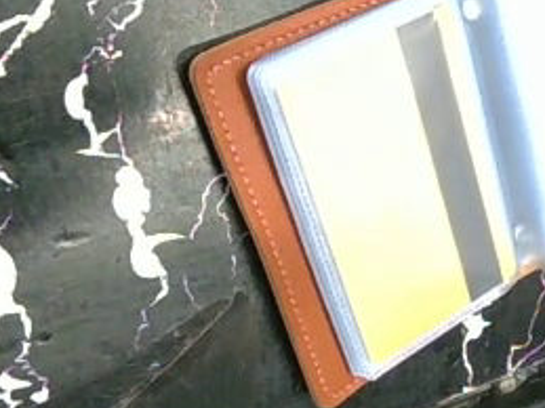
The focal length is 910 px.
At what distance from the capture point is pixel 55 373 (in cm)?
22.8

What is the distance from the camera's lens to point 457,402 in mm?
292

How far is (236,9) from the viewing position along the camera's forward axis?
0.723 feet

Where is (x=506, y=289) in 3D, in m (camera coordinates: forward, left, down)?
(0.266, -0.070, 0.026)

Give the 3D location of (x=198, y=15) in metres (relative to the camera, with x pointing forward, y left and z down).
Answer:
(0.217, 0.016, -0.043)

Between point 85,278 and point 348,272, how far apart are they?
0.065 metres

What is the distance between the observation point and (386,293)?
0.811 ft

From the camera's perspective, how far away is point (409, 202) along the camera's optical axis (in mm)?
243

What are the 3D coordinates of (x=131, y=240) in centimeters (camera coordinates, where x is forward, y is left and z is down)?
(22.6, 3.2, 0.9)

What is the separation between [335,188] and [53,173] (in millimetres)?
66

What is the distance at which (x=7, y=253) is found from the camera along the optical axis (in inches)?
8.47

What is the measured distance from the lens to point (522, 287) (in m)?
0.286

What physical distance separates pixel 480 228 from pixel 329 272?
49 millimetres

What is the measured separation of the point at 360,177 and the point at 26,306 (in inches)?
3.31

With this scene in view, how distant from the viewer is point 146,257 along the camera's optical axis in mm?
229

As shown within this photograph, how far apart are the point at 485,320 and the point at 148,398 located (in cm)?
19.8

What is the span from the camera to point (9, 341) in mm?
221
